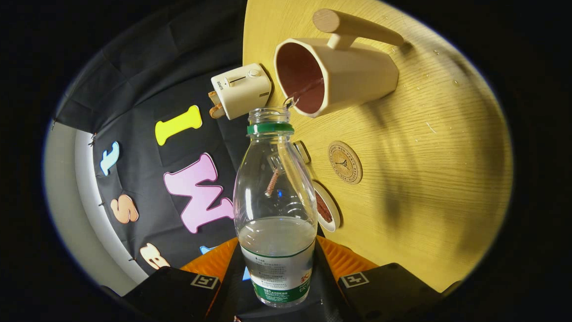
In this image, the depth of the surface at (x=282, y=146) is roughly 104 millimetres.
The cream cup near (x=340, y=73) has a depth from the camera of 93 millimetres.
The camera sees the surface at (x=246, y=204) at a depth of 96 millimetres.
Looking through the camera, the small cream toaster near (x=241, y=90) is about 387 millimetres away.
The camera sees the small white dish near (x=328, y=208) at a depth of 386 millimetres.
